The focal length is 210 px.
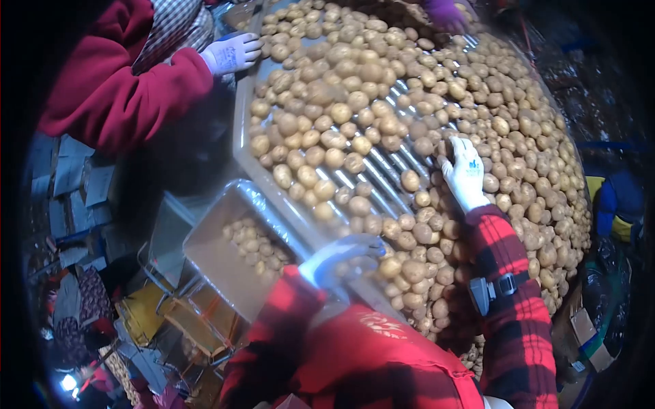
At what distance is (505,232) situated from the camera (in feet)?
0.90

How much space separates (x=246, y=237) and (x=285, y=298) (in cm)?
39.9

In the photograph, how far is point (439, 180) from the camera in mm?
426

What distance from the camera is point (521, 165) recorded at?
1.109ft

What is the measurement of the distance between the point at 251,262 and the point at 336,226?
1.250 feet

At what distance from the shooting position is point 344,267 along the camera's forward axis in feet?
1.23

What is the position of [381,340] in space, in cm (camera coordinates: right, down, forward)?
(5.3, 14.8, 24.4)

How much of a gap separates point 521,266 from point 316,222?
1.333 ft

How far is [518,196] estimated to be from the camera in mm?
352

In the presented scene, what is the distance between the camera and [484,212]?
0.990 feet

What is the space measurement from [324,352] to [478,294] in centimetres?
26.6

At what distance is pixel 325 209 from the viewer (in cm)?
43.8

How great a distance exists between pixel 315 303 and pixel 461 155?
1.268 ft

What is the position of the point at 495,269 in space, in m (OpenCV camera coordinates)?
(0.251, 0.068, 0.271)

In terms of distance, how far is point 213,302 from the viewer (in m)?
0.76

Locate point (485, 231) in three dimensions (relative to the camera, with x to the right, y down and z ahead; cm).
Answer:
(24.4, 0.6, 29.6)

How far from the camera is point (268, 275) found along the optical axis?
26.80 inches
